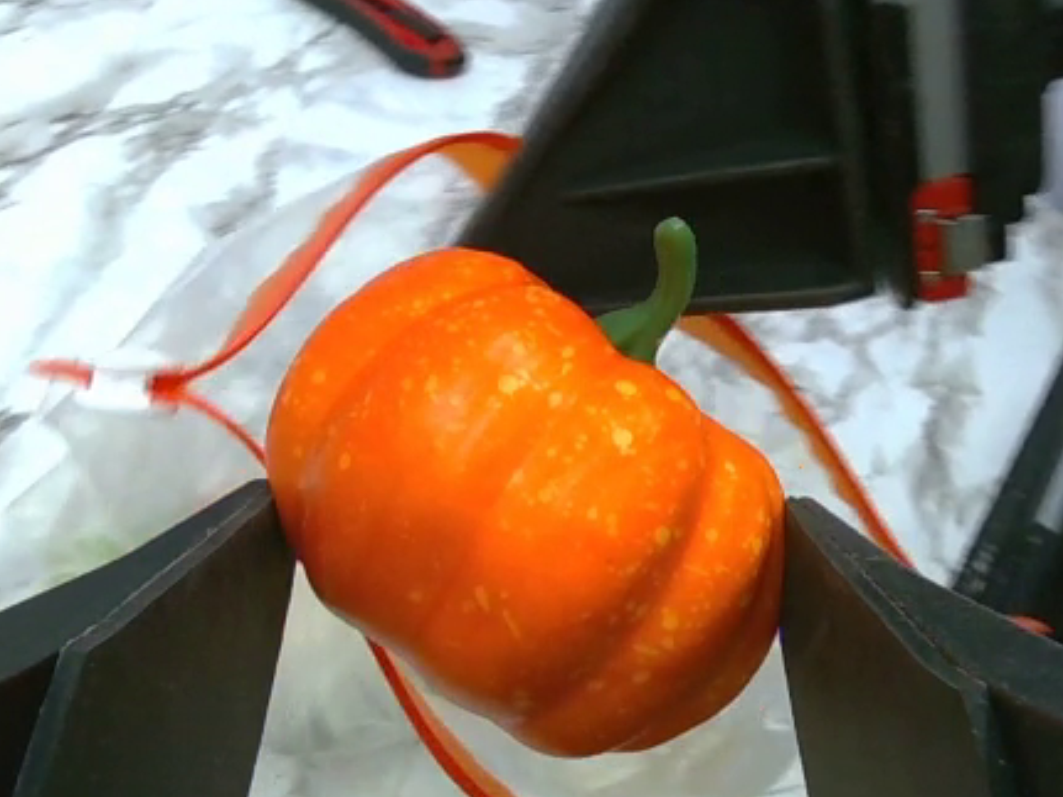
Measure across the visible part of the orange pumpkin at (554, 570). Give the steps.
Actual size ≈ 7.1 cm
Opposite edges: (443, 250), (617, 749)
Size in pixels = √((617 − 443)² + (749 − 250)²) = 528 px
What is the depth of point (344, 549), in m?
0.121
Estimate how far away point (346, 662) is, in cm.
39.2
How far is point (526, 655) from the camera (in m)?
0.114
